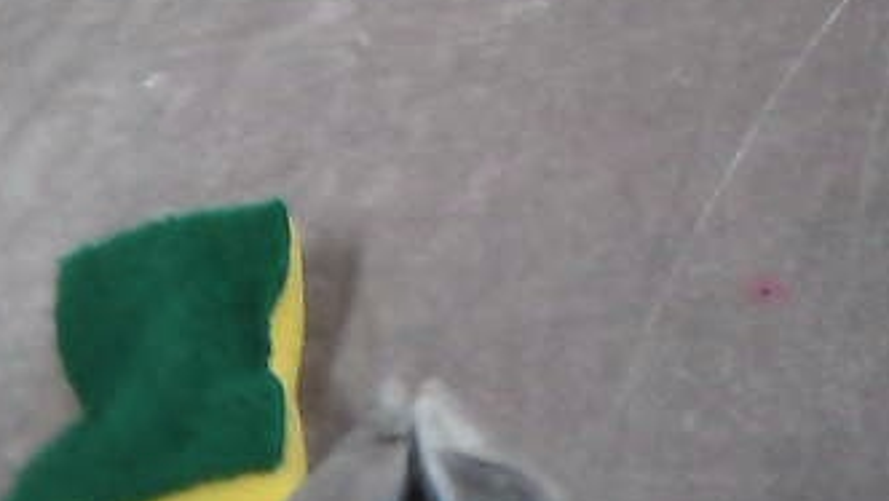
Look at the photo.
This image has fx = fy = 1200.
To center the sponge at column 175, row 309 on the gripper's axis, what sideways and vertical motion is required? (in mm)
60 left and 64 down
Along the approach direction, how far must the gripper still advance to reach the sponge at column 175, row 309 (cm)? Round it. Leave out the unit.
16
